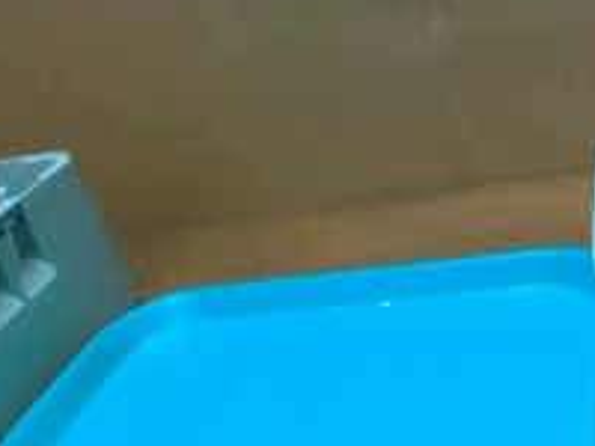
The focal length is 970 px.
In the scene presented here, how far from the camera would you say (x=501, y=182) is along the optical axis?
63.0 cm

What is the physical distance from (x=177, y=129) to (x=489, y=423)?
35.9 cm

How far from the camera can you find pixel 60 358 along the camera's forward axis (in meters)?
0.555

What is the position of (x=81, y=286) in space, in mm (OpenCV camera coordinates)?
(-120, 37, 582)

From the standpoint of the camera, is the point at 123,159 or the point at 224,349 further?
the point at 123,159

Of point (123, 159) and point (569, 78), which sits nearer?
point (569, 78)

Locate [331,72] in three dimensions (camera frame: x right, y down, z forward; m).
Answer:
(0.024, -0.097, 0.631)

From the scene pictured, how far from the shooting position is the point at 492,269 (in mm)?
500

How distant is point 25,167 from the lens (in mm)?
619

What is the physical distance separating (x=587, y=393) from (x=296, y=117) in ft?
1.038

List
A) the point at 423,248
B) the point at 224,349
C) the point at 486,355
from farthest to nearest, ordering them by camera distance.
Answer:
the point at 423,248
the point at 224,349
the point at 486,355

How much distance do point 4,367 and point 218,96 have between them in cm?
23.6

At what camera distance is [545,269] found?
1.600ft

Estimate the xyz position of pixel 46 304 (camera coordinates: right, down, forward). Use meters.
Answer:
(-0.134, 0.045, 0.555)

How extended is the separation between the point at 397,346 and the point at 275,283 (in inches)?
3.82

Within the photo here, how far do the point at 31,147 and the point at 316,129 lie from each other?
0.216m

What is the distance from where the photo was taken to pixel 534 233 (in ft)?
1.815

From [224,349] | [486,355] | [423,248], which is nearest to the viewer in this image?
[486,355]

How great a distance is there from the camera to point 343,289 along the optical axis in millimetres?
538

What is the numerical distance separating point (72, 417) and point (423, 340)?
0.185 m

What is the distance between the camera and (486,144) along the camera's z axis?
0.621 meters

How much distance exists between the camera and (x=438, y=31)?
59.6 centimetres
